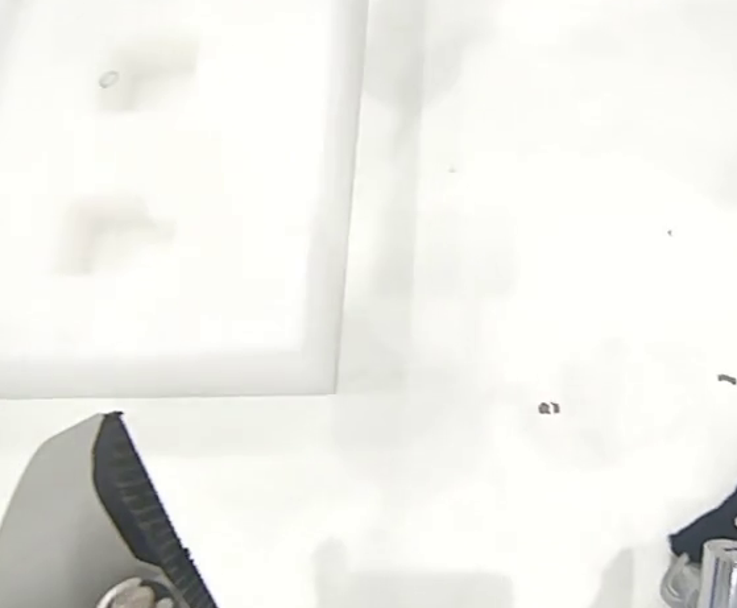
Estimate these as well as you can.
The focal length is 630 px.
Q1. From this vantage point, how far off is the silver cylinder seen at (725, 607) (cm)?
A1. 18.3 cm.

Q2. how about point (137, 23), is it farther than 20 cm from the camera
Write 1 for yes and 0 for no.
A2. 1

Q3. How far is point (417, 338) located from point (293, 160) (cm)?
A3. 9.5 cm.

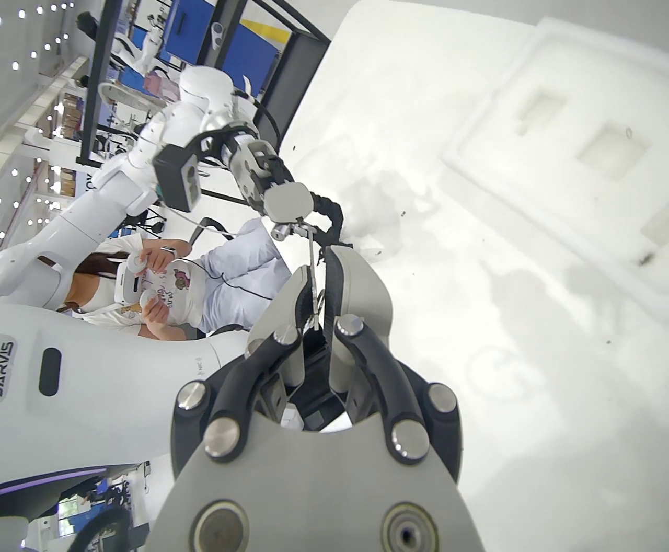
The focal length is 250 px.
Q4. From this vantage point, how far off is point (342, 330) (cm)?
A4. 8.2 cm.

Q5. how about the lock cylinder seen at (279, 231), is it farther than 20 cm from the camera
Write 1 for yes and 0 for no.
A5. 1

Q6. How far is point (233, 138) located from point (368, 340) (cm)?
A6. 32.9 cm.

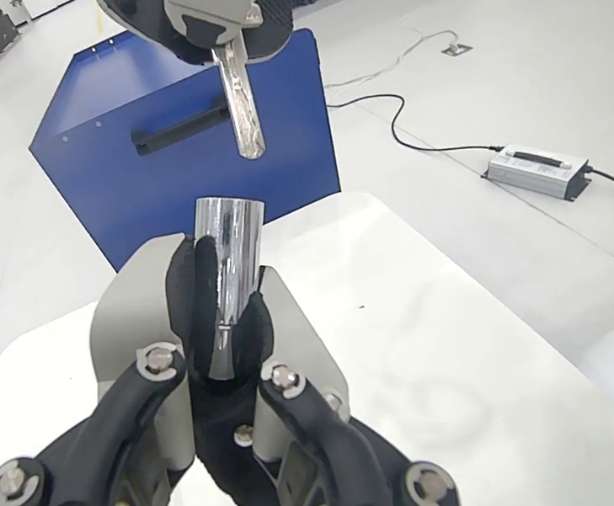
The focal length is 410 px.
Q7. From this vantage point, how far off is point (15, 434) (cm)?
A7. 40.4 cm.

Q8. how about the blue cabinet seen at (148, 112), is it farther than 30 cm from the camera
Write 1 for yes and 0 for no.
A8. 1

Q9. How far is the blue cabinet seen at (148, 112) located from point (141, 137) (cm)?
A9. 3.5 cm.

